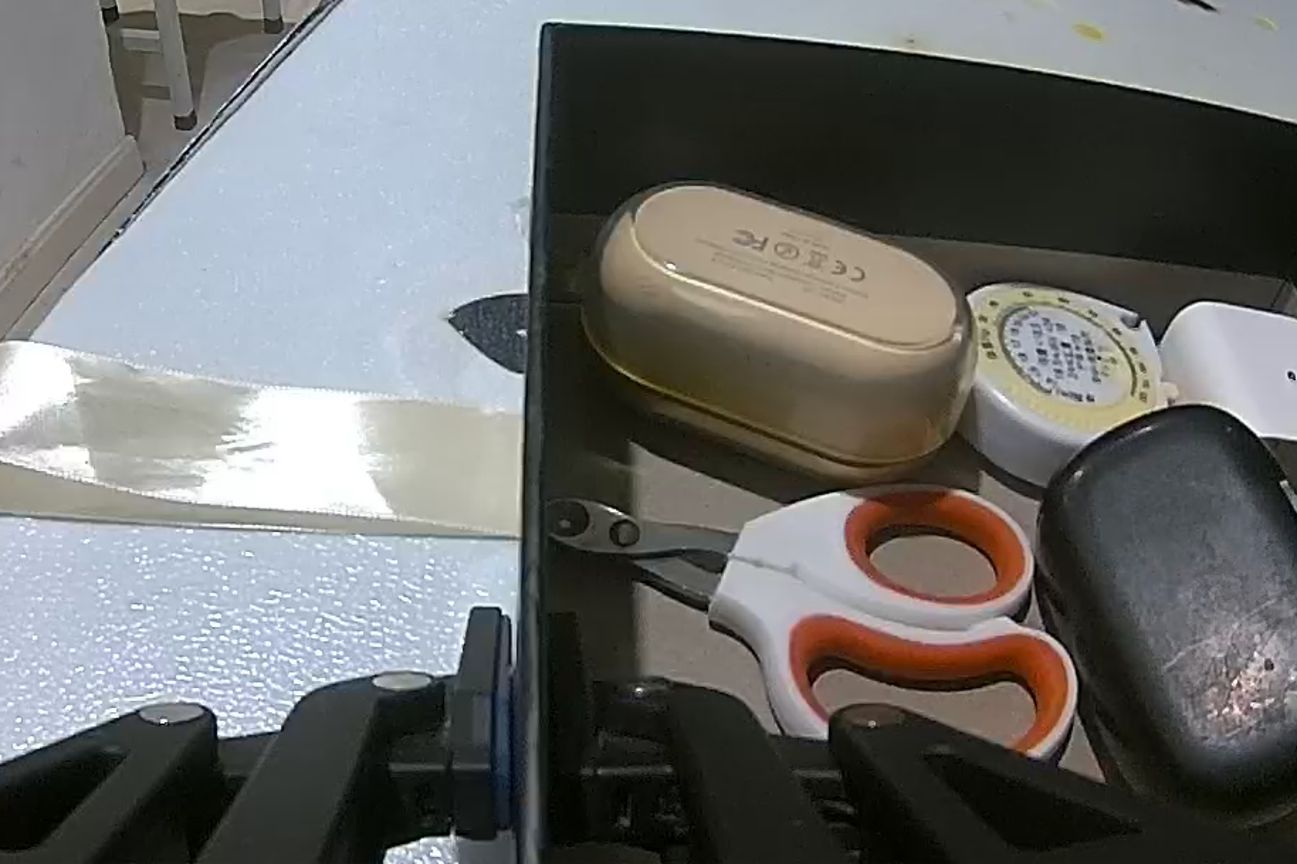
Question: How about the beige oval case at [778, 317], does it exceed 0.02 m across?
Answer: Yes.

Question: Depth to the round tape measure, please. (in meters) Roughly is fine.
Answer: 0.20 m.

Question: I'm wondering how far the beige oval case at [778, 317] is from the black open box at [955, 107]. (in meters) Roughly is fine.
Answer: 0.06 m.

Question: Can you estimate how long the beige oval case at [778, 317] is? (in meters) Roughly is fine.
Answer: 0.07 m.

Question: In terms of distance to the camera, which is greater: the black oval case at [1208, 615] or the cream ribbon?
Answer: The cream ribbon.

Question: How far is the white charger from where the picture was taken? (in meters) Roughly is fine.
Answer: 0.19 m.

